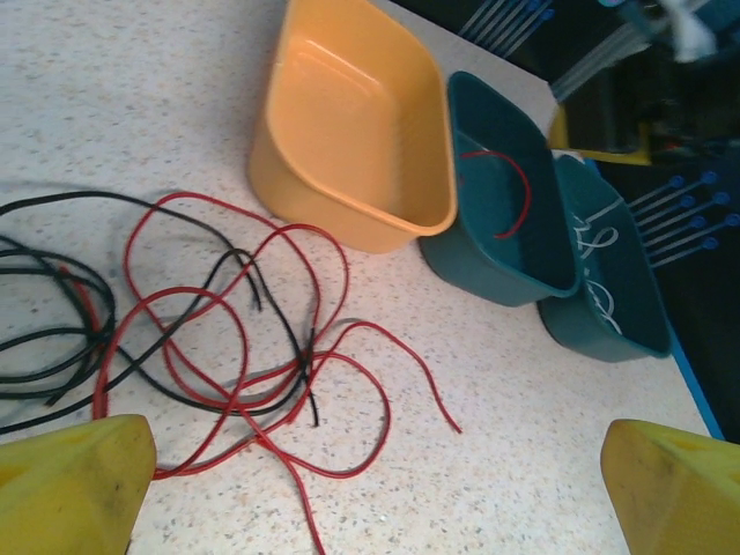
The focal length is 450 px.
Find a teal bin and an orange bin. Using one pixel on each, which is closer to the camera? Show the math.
Teal bin: pixel (609, 295), depth ≈ 57.3 cm
Orange bin: pixel (350, 158), depth ≈ 40.8 cm
Comparison: 40.8 < 57.3
Closer to the camera: orange bin
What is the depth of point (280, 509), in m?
0.253
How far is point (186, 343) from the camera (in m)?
0.261
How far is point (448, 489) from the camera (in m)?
0.324
